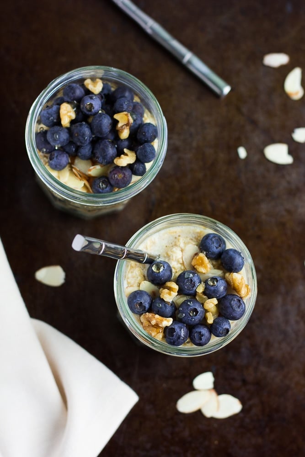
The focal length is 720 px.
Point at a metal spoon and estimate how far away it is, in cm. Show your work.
Position in the image: (109, 250)
Opposite edges: (72, 241), (154, 260)
Size in pixels = sqrt((154 - 72)^2 + (260 - 241)^2) = 84 px
Physical size ≈ 4.9 cm
Distance = focal length * physical size / size in pixels = 720 * 4.9 / 84 = 42.0 cm
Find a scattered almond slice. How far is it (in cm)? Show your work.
Position in the image: (193, 401)
Opposite edges: (177, 408), (210, 393)
Size in pixels = sqrt((210 - 177)^2 + (408 - 393)^2) = 36 px
Physical size ≈ 2.6 cm
Distance = focal length * physical size / size in pixels = 720 * 2.6 / 36 = 52.0 cm
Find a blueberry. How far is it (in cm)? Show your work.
Position in the image: (232, 306)
Opposite edges: (220, 299), (243, 314)
Size in pixels = sqrt((243 - 220)^2 + (314 - 299)^2) = 27 px
Physical size ≈ 1.7 cm
Distance = focal length * physical size / size in pixels = 720 * 1.7 / 27 = 45.3 cm
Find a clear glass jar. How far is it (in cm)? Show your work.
Position in the image: (82, 198)
Opposite edges: (76, 214), (113, 69)
Size in pixels = sqrt((113 - 76)^2 + (214 - 69)^2) = 150 px
Physical size ≈ 9.5 cm
Distance = focal length * physical size / size in pixels = 720 * 9.5 / 150 = 45.6 cm
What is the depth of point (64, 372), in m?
0.48
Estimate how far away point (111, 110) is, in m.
0.46
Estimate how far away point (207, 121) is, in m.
0.52
